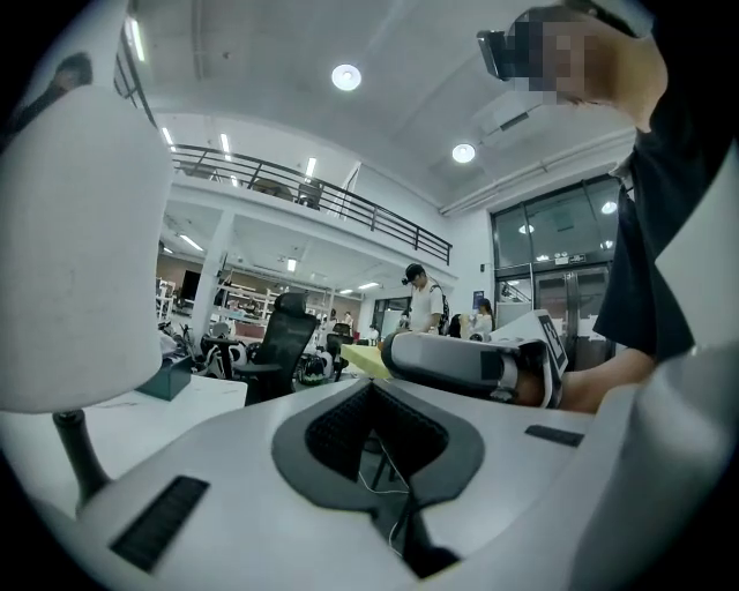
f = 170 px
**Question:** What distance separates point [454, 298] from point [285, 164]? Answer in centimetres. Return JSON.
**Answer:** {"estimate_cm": 665}

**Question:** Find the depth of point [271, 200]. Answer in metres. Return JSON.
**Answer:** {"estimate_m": 2.49}

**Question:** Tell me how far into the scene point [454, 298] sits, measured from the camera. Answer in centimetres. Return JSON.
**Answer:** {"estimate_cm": 453}

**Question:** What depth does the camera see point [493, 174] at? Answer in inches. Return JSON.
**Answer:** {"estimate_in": 136}

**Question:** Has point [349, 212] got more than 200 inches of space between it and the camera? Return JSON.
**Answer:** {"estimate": false}

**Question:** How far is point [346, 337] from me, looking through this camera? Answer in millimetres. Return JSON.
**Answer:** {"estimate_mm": 3125}

